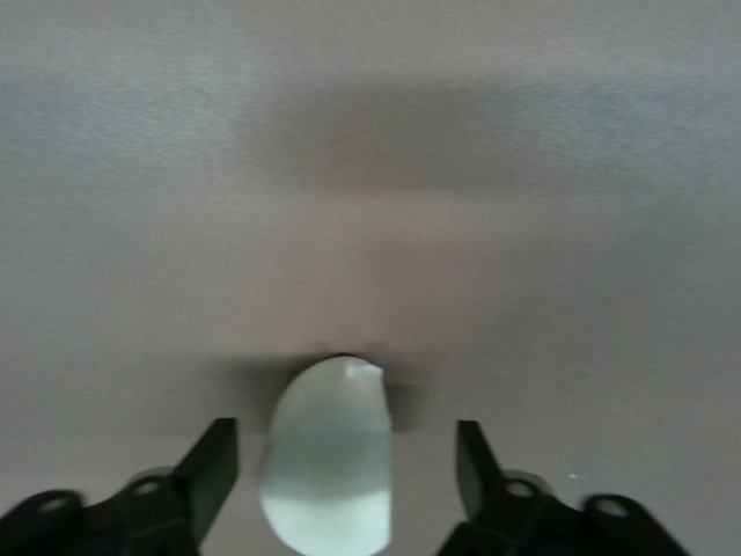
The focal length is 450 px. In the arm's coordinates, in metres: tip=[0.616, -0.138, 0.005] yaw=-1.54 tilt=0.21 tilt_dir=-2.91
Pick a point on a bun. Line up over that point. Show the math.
Bun: at (327, 465)
Where the gripper would land: (345, 452)
Gap right in the picture ≈ -0.005 m
Gap up in the picture ≈ 0.016 m (as if seen from straight overhead; perspective puts the point's pixel below the landing spot)
Picture right, in the arm's axes = (cos(yaw), sin(yaw)) = (cos(-1.54), sin(-1.54)) = (0.031, -1.000)
Picture up, in the arm's axes = (-sin(yaw), cos(yaw)) = (1.000, 0.031)
Move = gap right × picture right + gap up × picture up = -0.005 × (0.031, -1.000) + 0.016 × (1.000, 0.031) = (0.016, 0.005) m
Target = tip + move = (0.616, -0.138) + (0.016, 0.005) = (0.632, -0.133) m
Length of the move = √(0.016² + 0.005²) = 0.017 m
Lined up before moving (within 0.02 m)? 0.017 < 0.02, so yes
